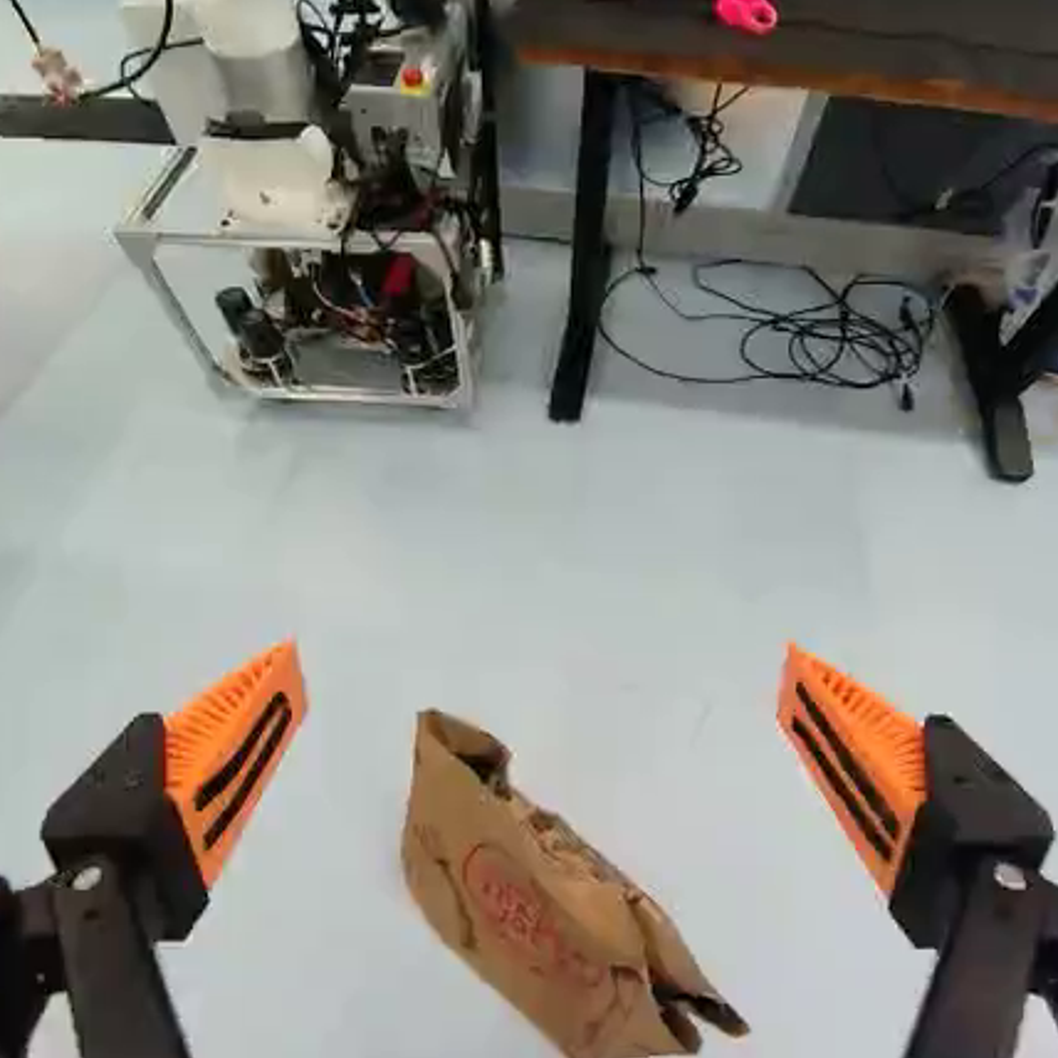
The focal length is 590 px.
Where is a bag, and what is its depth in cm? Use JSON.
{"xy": [535, 920], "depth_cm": 59.0}
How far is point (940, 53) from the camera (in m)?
0.644
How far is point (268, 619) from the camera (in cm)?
94.5
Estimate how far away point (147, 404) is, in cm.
117.2
